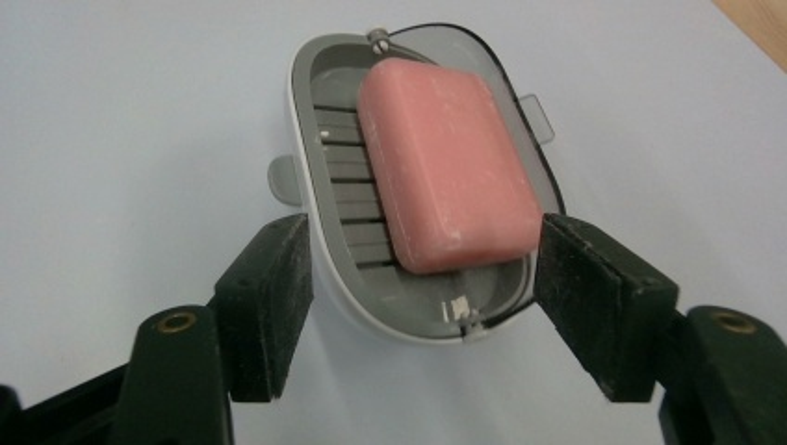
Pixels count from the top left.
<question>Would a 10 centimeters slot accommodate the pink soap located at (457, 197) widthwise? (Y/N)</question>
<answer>Y</answer>
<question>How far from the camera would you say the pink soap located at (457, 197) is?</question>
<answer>Maybe 0.127 meters.</answer>
